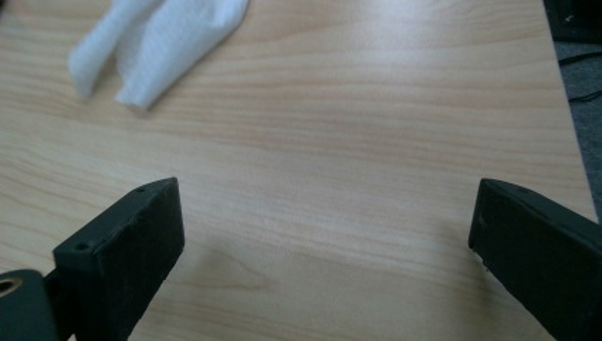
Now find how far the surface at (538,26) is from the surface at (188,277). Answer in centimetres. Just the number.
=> 19.2
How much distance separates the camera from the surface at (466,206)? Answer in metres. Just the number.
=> 0.108
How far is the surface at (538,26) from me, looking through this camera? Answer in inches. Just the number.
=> 5.8
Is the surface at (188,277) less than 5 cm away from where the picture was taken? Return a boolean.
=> false
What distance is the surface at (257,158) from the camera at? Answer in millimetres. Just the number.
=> 124
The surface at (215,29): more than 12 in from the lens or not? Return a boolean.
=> false
